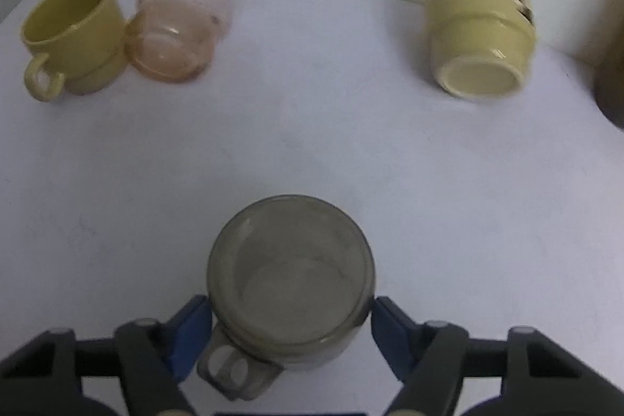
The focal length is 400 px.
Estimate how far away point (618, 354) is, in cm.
19.4
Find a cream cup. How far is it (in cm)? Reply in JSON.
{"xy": [478, 35], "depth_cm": 21.7}
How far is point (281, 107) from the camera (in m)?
0.27
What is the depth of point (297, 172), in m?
0.25
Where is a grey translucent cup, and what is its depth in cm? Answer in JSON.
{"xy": [291, 275], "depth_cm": 13.4}
